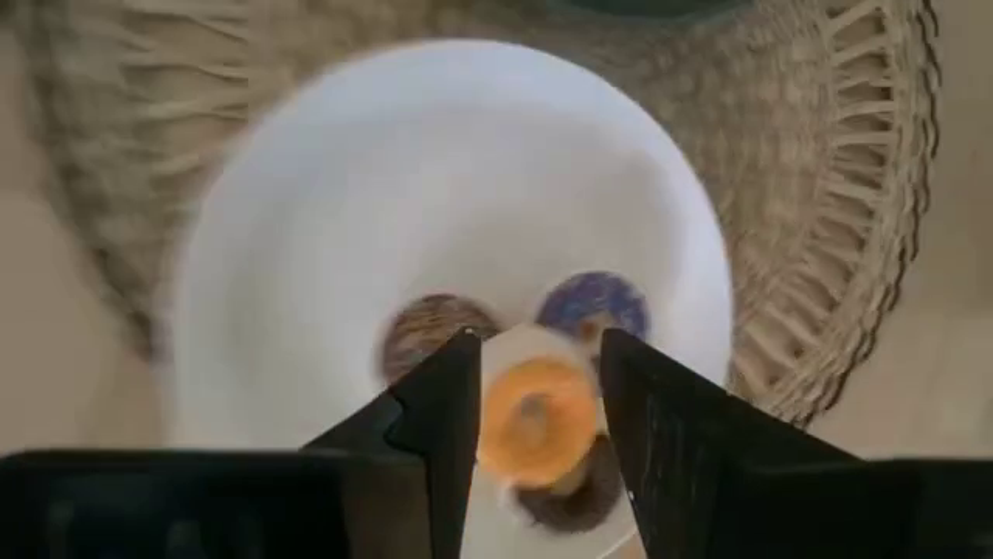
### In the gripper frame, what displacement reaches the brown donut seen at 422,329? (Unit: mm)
37 millimeters left / 26 millimeters down / 68 millimeters forward

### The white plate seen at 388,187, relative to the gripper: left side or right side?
Left

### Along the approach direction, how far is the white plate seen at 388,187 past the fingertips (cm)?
8.5 centimeters

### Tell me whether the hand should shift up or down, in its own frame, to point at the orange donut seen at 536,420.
Down

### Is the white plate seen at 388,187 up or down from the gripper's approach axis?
Up

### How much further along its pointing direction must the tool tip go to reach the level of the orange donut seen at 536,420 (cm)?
3.3 centimeters

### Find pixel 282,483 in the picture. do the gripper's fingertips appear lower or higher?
Higher

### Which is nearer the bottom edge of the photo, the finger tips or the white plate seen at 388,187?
The finger tips

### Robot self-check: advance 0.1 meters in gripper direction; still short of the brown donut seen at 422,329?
Nope

